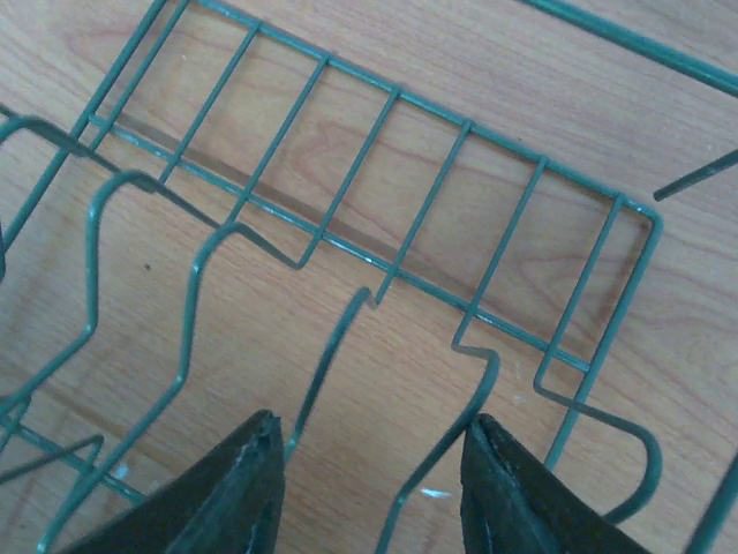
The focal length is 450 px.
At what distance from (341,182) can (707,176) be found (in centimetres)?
13.4

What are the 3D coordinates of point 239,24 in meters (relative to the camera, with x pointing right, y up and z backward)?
(-0.051, 0.099, -0.177)

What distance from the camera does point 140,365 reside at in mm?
169

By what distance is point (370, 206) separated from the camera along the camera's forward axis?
6.65 inches

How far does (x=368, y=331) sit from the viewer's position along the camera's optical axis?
0.542 ft

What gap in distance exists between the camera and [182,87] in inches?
6.95

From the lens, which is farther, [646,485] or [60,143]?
[60,143]

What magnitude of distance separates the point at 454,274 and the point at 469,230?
17 millimetres

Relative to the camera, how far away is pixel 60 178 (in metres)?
0.18

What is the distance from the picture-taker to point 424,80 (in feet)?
0.56

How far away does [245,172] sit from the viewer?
0.566 ft

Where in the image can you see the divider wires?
(346, 248)

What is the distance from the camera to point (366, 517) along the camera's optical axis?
0.525 ft

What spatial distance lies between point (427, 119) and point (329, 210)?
51 millimetres

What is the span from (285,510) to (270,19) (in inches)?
7.36

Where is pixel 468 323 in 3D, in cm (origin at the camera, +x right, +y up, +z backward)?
(3.6, -1.8, -16.3)
